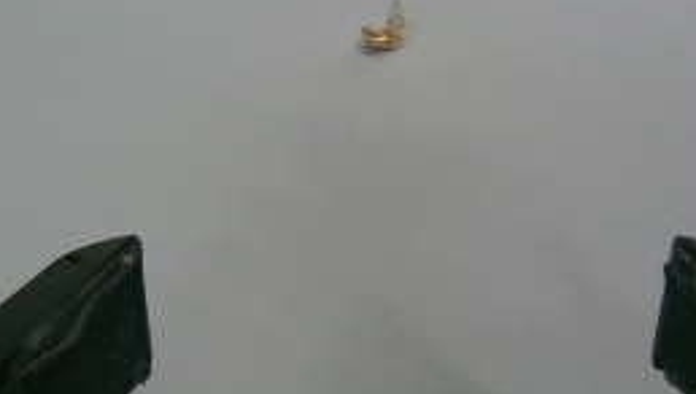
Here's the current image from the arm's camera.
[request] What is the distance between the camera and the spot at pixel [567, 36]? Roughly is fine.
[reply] 20 centimetres
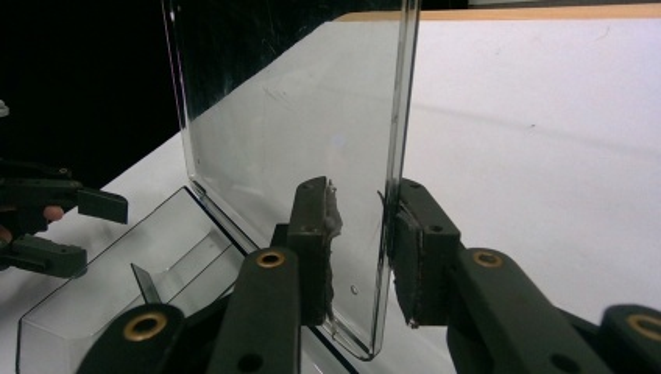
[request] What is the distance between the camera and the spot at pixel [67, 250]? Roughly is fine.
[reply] 22 centimetres
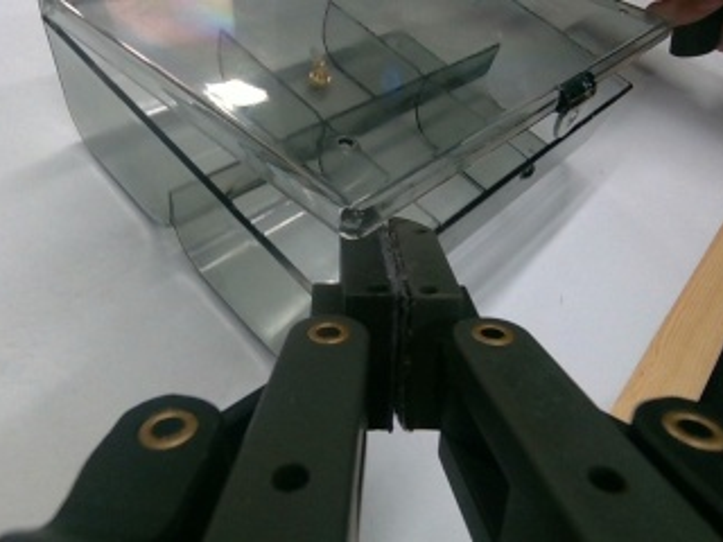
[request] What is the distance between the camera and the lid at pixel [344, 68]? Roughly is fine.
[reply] 23 centimetres
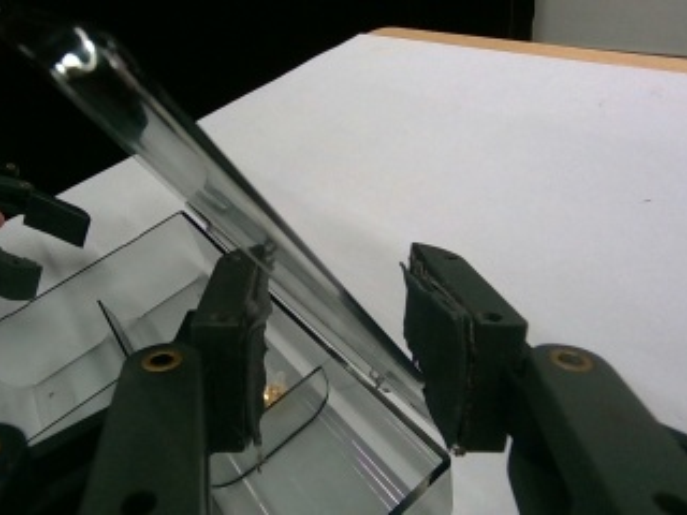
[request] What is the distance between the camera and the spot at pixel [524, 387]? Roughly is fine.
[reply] 7 centimetres
